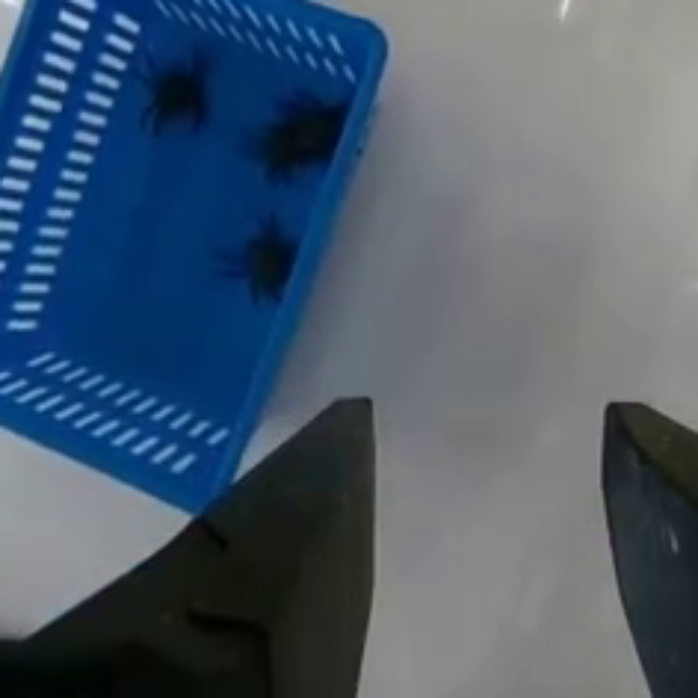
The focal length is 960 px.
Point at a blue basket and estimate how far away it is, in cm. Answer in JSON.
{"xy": [175, 128], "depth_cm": 33.7}
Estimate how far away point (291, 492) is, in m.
0.080
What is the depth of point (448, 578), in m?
0.325
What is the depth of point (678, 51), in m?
0.310
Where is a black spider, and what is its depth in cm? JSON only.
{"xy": [294, 146], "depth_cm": 32.8}
